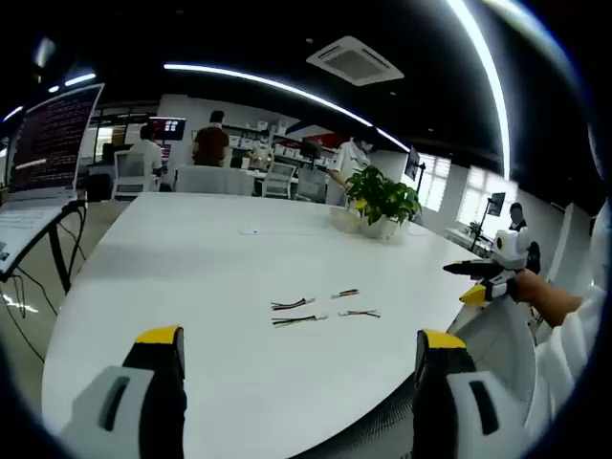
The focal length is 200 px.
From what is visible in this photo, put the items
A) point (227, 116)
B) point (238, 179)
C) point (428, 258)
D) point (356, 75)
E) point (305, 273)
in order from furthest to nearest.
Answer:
1. point (227, 116)
2. point (356, 75)
3. point (238, 179)
4. point (428, 258)
5. point (305, 273)

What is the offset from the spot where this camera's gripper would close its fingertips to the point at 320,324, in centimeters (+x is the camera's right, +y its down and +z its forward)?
(3.1, 10.2, 20.3)

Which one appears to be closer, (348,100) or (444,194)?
(348,100)

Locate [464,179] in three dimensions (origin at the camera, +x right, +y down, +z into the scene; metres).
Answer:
(4.145, -1.489, 3.876)

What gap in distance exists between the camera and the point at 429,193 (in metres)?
4.73

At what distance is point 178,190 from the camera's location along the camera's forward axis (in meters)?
1.02

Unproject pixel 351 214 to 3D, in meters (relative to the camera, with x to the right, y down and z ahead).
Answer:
(0.232, -0.109, 0.981)

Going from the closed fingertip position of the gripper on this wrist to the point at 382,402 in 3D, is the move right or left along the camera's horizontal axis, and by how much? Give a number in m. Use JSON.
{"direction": "right", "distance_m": 0.106}

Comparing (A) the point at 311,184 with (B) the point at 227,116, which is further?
(B) the point at 227,116

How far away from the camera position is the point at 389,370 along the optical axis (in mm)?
243

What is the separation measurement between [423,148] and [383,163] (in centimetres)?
134.0

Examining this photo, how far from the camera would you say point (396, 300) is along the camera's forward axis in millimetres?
446

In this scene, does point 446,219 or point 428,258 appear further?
point 446,219

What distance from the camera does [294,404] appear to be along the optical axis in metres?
0.17

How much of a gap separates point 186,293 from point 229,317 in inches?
3.87

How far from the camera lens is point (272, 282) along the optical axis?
1.371 ft

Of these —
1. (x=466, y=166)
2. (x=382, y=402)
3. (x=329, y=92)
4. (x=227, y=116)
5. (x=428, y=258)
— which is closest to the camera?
(x=382, y=402)

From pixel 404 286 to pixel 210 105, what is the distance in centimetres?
587.7

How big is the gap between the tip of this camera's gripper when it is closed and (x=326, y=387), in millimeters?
170

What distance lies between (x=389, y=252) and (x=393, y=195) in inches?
10.29

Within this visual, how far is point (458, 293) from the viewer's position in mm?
546

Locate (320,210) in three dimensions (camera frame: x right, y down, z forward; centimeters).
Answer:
(10.2, -16.3, 127.2)

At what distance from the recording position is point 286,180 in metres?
3.32

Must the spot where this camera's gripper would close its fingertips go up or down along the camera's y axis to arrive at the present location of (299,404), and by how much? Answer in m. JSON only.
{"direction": "down", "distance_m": 0.147}

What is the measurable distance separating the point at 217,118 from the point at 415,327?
2.97m

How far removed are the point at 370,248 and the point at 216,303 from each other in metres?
0.64

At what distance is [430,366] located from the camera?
2.50 inches
